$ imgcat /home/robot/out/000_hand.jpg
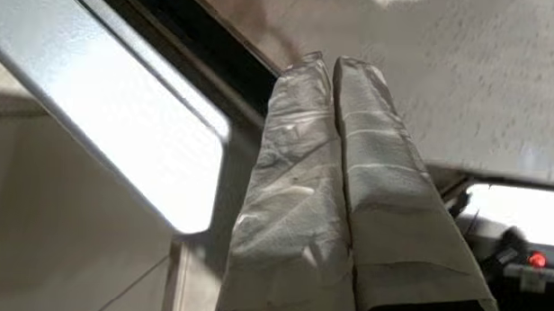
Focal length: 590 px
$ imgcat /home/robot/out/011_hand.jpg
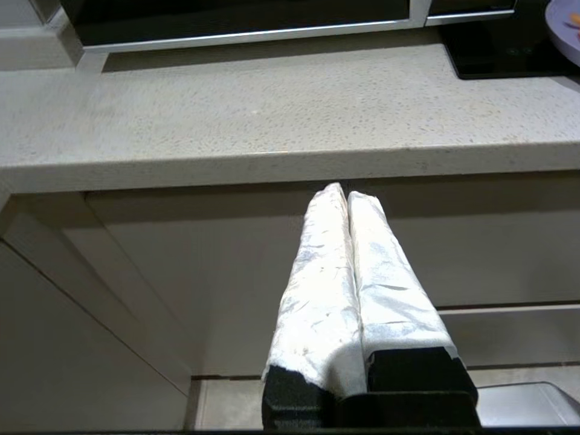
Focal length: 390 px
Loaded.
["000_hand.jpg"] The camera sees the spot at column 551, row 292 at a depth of 39in.
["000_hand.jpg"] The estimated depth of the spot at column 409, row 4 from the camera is 16in.
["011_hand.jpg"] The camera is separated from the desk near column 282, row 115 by 16in.
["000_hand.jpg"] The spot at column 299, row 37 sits 16in from the camera.
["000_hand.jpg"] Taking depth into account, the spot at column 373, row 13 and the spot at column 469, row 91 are 3in apart.
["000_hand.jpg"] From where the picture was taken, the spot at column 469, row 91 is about 16in away.
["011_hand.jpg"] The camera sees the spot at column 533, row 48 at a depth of 16in.
